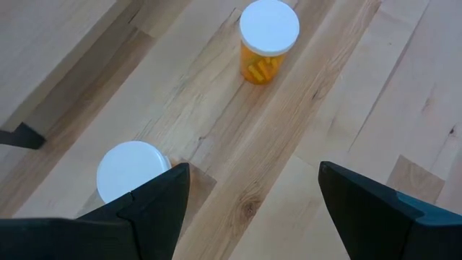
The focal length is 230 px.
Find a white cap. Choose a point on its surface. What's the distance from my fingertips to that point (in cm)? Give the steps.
Where the fingertips would meet: at (255, 173), depth ≈ 11.0 cm
White cap: at (268, 24), depth ≈ 17.3 cm
Forward = object depth - fingertip depth = 17.3 - 11.0 = 6.3 cm
Right of the fingertips ≈ 1.6 cm
Down from the fingertips ≈ -9.9 cm
Straight-line distance = √(forward² + right² + down²) = √(6.3² + 1.6² + (-9.9)²) = 11.8 cm
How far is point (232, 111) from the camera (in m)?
0.23
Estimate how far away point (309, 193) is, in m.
0.21
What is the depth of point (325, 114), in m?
0.23
